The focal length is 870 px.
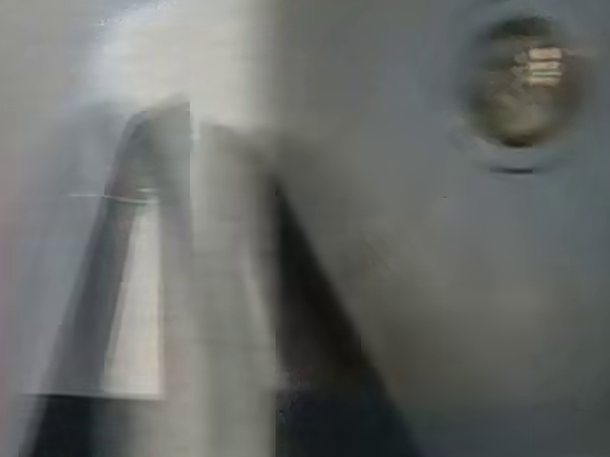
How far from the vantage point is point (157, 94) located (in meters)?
0.284

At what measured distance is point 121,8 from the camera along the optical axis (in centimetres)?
27.5

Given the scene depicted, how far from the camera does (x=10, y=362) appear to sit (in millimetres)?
268

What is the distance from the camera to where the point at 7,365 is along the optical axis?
26.7cm
